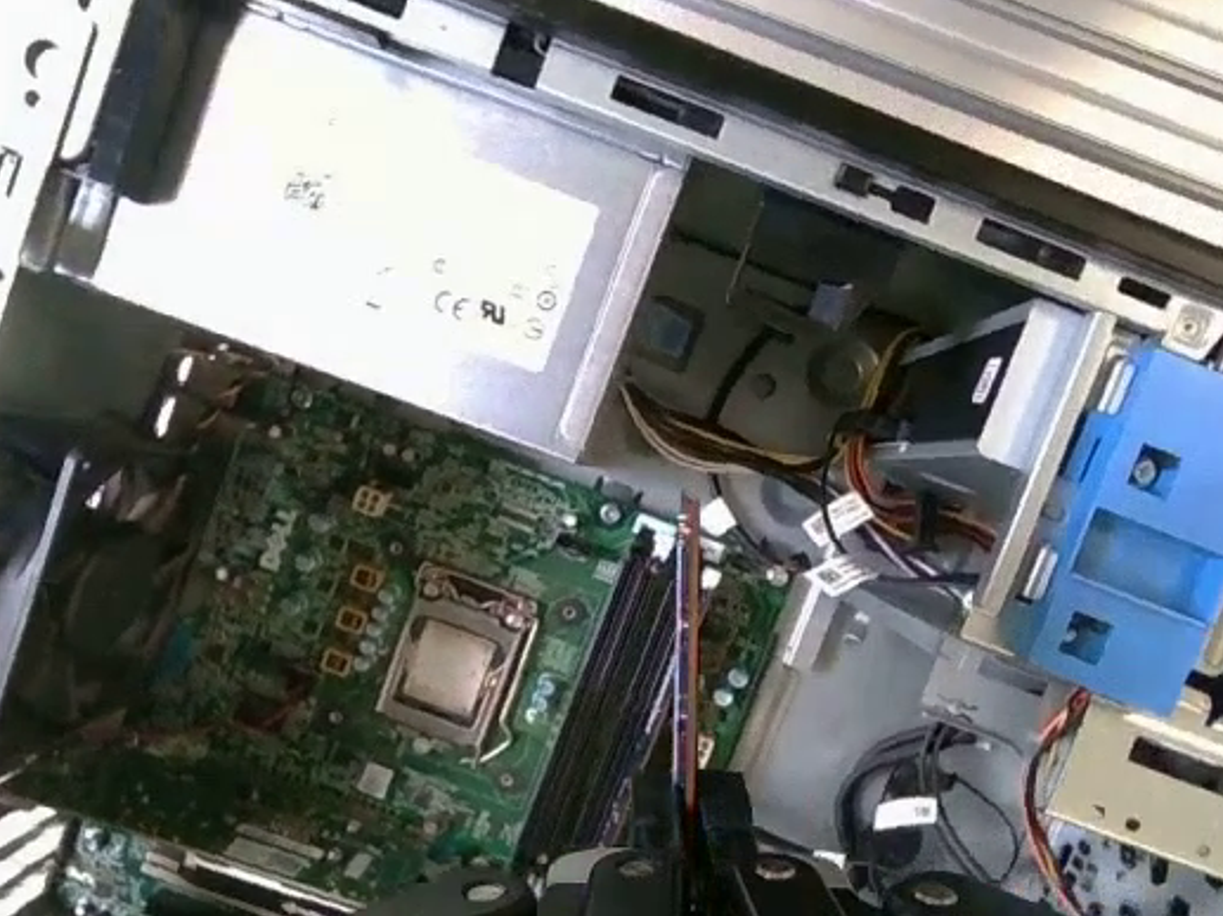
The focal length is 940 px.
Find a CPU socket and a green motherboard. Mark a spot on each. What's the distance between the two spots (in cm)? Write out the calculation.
CPU socket: at (457, 661), depth ≈ 37.9 cm
Green motherboard: at (341, 730), depth ≈ 38.8 cm
Difference in the image plane ≈ 5.8 cm
Depth difference = 38.8 − 37.9 = 0.9 cm
Total distance = √(difference in the image plane² + depth difference²) = √(5.8² + 0.9²) = 5.9 cm
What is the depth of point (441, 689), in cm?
38.0
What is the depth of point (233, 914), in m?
0.387
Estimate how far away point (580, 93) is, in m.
0.217
